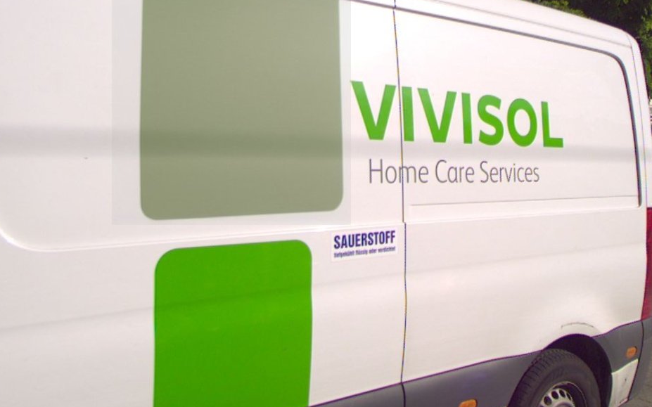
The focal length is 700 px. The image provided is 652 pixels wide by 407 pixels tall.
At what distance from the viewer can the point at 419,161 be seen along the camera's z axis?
261 centimetres

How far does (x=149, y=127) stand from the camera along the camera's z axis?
2035mm

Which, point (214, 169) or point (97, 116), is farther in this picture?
point (214, 169)

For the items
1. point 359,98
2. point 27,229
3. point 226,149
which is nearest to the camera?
point 27,229

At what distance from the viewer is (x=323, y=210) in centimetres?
237

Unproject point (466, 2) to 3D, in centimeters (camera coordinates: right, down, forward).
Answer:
(58, -79, 280)

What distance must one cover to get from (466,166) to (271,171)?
35.4 inches

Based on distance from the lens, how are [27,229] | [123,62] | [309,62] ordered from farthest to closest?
[309,62] > [123,62] > [27,229]

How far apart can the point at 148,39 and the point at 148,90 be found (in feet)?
0.49

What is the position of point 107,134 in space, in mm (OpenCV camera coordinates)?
(-599, -185, 1979)

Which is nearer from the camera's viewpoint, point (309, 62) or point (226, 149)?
point (226, 149)

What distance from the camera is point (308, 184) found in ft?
7.64

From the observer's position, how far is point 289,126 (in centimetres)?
232

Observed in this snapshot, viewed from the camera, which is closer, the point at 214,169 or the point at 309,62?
the point at 214,169

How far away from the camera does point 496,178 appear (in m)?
2.87

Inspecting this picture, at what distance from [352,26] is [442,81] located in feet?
1.54

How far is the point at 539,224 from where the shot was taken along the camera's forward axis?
9.81ft

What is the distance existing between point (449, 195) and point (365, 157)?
44 centimetres

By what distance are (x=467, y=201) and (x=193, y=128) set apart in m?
1.17

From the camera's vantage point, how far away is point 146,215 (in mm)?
2032

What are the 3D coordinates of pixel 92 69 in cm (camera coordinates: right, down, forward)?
(-64, -36, 197)

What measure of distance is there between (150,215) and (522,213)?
1603 mm

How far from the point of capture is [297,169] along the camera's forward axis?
2.30 m
